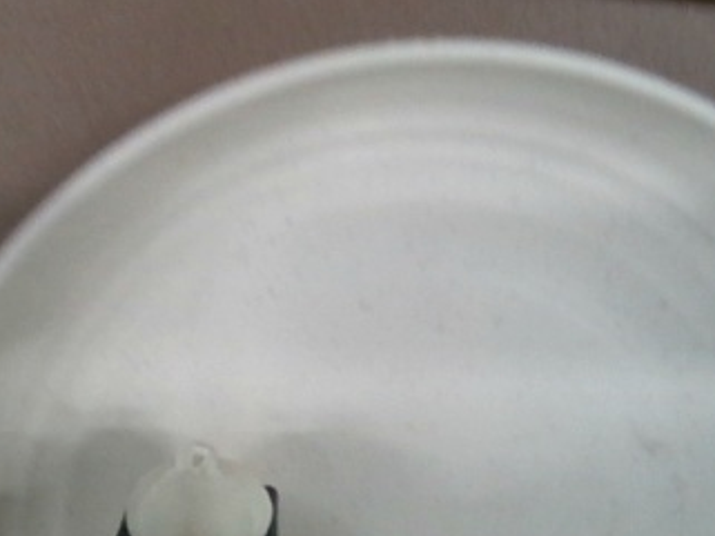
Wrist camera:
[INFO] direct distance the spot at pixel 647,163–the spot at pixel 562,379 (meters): 0.04
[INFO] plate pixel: 495,348
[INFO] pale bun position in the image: Pale bun not found.
